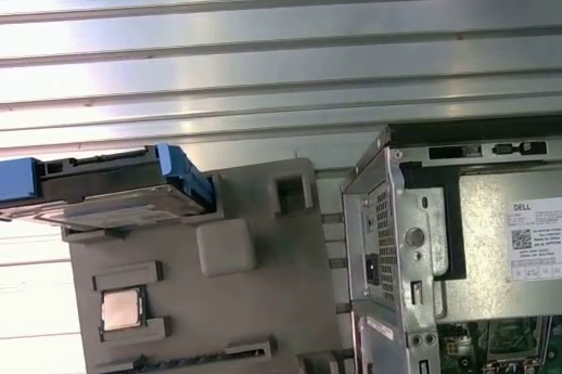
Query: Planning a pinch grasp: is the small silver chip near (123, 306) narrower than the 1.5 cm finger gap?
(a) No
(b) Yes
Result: (a)
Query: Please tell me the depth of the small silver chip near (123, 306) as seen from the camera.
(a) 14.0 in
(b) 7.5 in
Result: (a)
